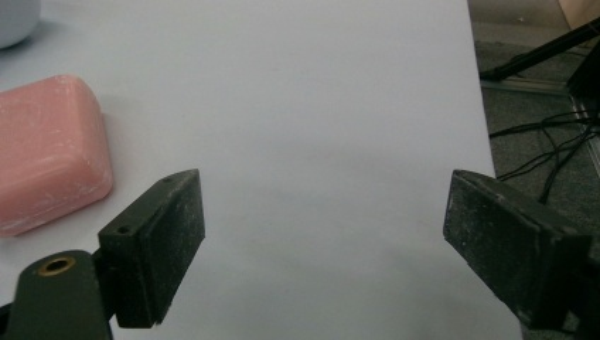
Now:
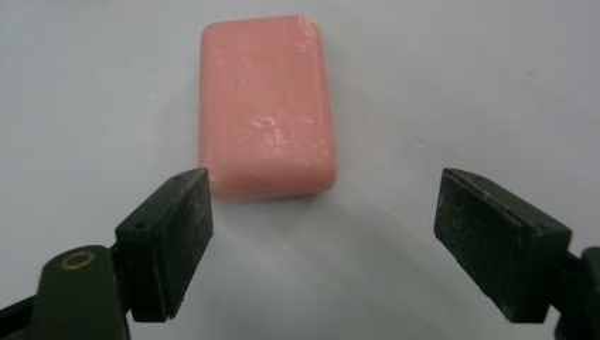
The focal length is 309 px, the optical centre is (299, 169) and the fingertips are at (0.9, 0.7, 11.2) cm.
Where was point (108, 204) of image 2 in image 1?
out of view
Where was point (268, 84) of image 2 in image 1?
[21, 120]
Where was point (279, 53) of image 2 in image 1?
[35, 99]
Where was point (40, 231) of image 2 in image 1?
out of view
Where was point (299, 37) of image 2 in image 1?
[54, 86]
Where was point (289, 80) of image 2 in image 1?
[42, 112]
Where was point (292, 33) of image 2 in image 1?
[48, 85]
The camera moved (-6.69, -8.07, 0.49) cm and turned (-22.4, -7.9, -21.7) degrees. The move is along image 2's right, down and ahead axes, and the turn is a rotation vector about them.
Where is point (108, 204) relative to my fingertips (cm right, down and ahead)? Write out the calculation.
Same point in image 1: out of view, so can't triangulate
Estimated depth ≈ 13.5 cm
Right of the camera = (x - centre x) × depth / focal length = (108 - 299) × 13.5 / 309 = -8.3 cm
Down from the camera = (y - centre y) × depth / focal length = (204 - 169) × 13.5 / 309 = 1.5 cm
From the fingertips = (right, down, depth) - fingertips = (-8.3, 1.5, 13.5) - (0.9, 0.7, 11.2) = (-9.2, 0.8, 2.3) cm
Is that point where the fingertips would close? no
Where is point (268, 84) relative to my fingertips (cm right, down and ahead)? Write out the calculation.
Same point in image 1: (21, 120)
Lens distortion: small
With the camera's turn undone = (21, 120) rotated by (22.4, 7.9, 21.7) degrees = (104, -113)
Parallax in y = -113 - 84 = -197 px
Pixels from centre = -113 - 169 = -282 px
Depth = (focal length × move down - pixels from centre × move ahead) / parallax = (309 × (-8.07) - (-282) × 0.49) / (-197) = (-2493.63 - (-138.18)) / (-197) = -2355.45 / (-197) = 12.0 cm
Right of the camera = (x - centre x) × depth / focal length = (268 - 299) × 12.0 / 309 = -1.2 cm
Down from the camera = (y - centre y) × depth / focal length = (84 - 169) × 12.0 / 309 = -3.3 cm
From the fingertips = (right, down, depth) - fingertips = (-1.2, -3.3, 12.0) - (0.9, 0.7, 11.2) = (-2.1, -4.0, 0.8) cm
Is that point where the fingertips would close? no
